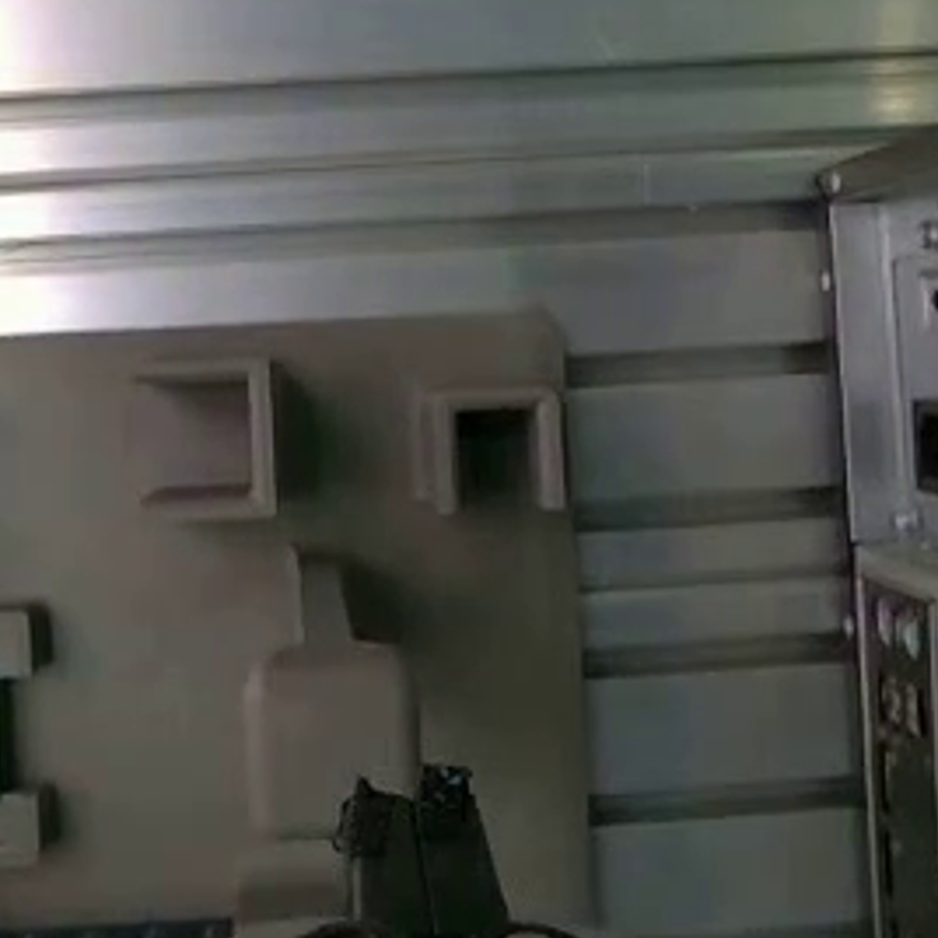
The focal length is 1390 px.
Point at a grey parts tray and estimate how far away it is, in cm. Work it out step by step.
Location: (110, 603)
Opposite edges: (153, 338), (184, 925)
Span in pixels = sqrt((184 - 153)^2 + (925 - 338)^2) = 588 px
Physical span: about 15.6 cm
Distance = focal length * physical span / span in pixels = 1390 * 15.6 / 588 = 36.9 cm
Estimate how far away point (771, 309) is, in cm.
38.2
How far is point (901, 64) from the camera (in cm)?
38.6
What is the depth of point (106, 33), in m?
0.381
